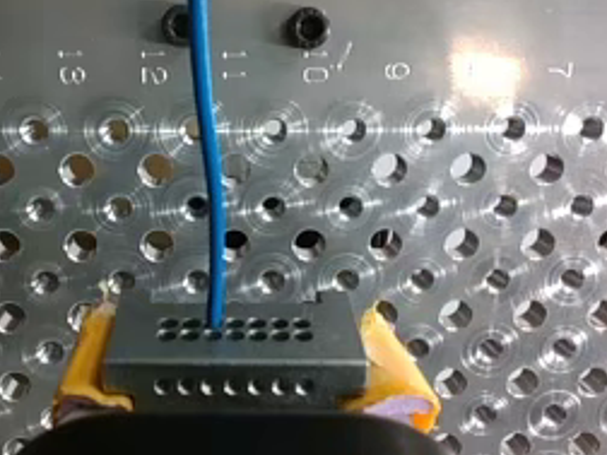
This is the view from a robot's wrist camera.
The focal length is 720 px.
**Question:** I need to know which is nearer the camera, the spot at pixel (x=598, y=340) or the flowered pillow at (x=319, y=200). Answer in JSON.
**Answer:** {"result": null}

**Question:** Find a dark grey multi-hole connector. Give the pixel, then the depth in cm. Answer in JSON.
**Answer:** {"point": [237, 359], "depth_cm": 10}

